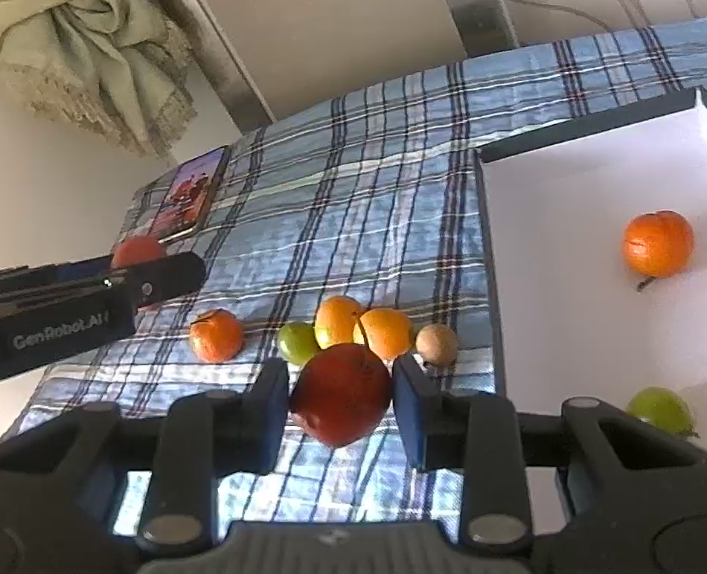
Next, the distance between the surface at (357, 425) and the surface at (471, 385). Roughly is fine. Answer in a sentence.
The segment joining the surface at (357, 425) and the surface at (471, 385) has a length of 171 mm.
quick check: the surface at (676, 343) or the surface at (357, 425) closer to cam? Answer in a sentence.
Looking at the surface at (676, 343) and the surface at (357, 425), what sits nearer the lens is the surface at (357, 425).
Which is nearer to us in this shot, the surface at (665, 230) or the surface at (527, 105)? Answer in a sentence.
From the camera's viewpoint, the closer of the surface at (665, 230) and the surface at (527, 105) is the surface at (665, 230).
